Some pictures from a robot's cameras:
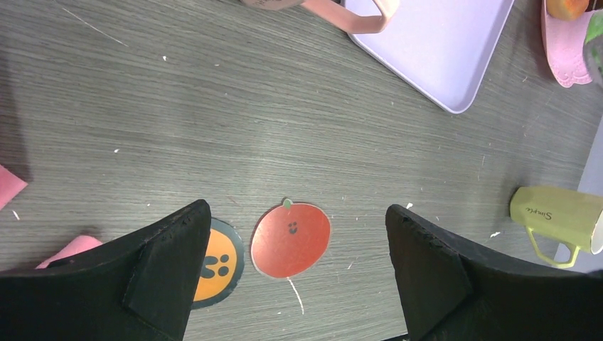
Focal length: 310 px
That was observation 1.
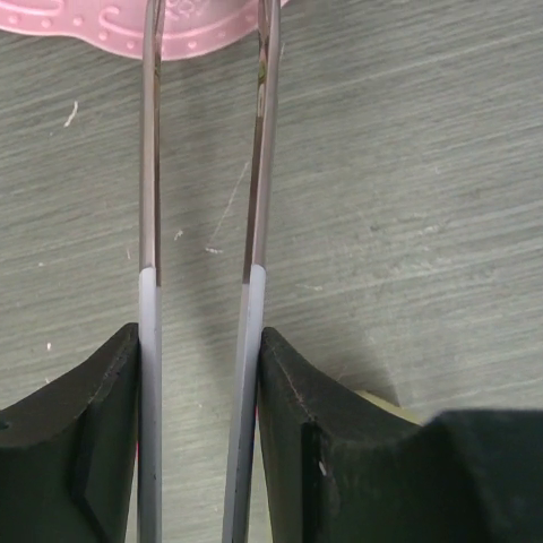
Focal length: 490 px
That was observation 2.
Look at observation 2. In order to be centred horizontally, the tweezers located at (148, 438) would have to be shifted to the right.
